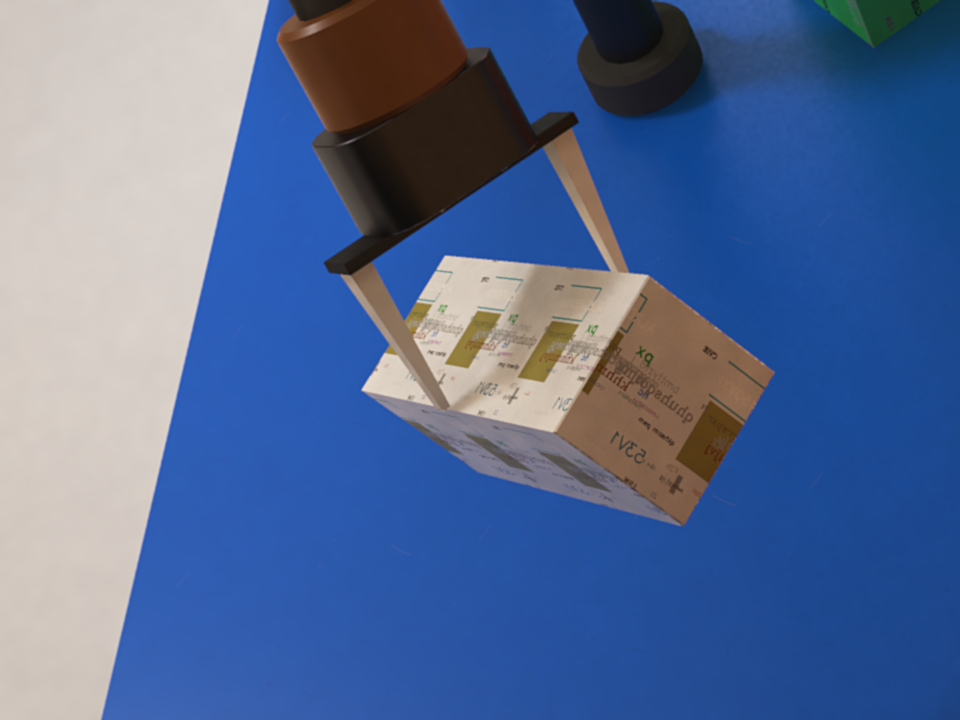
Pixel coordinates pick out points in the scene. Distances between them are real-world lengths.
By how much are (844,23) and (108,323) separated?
1538 millimetres

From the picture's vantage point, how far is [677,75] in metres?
1.706

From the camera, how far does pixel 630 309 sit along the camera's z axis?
1.108 metres

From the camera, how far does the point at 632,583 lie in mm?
1479

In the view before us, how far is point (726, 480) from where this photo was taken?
150.0cm

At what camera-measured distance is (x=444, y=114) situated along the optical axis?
45.11 inches

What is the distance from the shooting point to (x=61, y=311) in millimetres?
3129

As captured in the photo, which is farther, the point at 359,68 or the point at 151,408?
the point at 151,408

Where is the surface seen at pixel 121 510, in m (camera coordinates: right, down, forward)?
(-0.383, 0.161, 2.873)

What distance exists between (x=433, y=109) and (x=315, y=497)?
515 mm

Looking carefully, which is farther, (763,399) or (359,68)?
(763,399)

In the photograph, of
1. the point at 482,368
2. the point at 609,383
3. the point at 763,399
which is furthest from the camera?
the point at 763,399

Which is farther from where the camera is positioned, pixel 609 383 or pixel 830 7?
pixel 830 7

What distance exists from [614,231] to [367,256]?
20.77 inches

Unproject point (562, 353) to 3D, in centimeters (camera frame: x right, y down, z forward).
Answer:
(3.5, -0.3, 113.3)

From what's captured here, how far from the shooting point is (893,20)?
167.5 cm

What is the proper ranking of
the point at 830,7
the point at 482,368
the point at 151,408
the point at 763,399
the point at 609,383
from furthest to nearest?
the point at 151,408
the point at 830,7
the point at 763,399
the point at 482,368
the point at 609,383

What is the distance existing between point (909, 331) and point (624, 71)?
0.954ft

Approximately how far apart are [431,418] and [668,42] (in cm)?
53.6

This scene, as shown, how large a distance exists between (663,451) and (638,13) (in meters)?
0.621

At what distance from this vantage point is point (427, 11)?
113.8 centimetres

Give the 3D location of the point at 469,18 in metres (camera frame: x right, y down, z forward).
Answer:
(-0.007, -0.236, 1.857)

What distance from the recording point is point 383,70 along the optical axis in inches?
44.46
